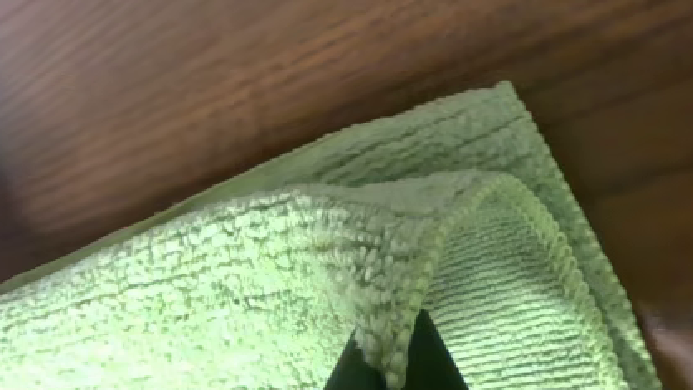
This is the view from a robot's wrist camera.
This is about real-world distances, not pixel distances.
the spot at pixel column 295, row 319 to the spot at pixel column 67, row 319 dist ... 9.1 cm
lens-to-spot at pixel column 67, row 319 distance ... 18.2 cm
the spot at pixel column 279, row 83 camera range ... 16.6 cm
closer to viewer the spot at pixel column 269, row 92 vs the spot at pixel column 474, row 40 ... The spot at pixel column 474, row 40
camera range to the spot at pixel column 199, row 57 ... 18.7 cm
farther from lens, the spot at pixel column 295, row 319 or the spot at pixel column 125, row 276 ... The spot at pixel column 125, row 276
